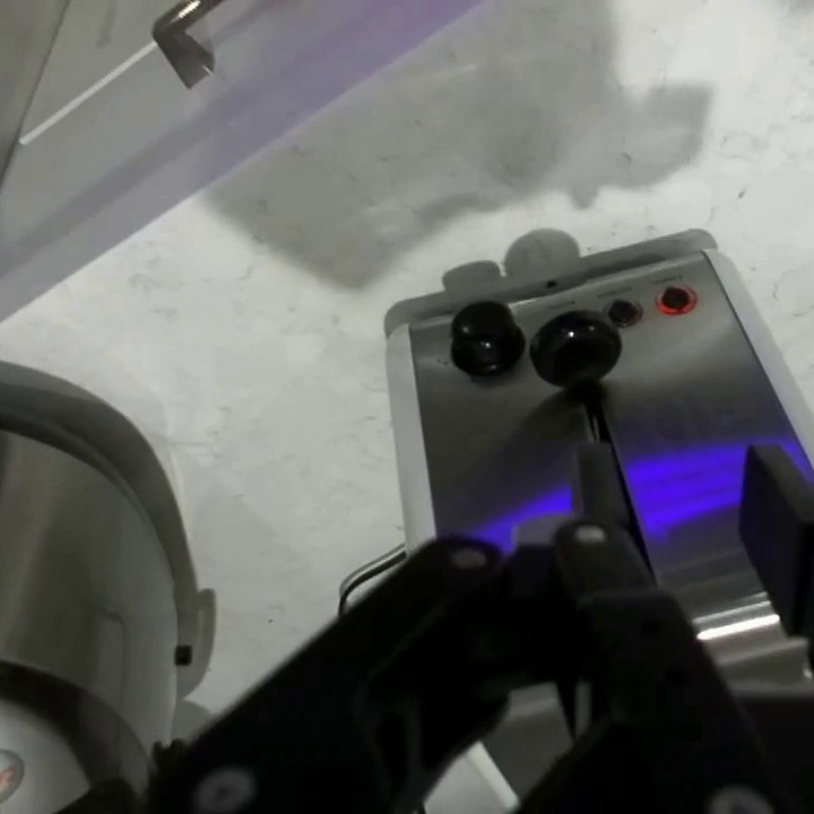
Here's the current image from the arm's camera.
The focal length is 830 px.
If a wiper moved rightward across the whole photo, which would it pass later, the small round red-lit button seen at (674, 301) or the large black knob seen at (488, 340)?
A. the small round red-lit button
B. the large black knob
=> A.
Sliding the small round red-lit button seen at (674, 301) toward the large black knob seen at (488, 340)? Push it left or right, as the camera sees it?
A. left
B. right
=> A.
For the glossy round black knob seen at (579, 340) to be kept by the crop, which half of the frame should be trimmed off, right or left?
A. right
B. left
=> B.
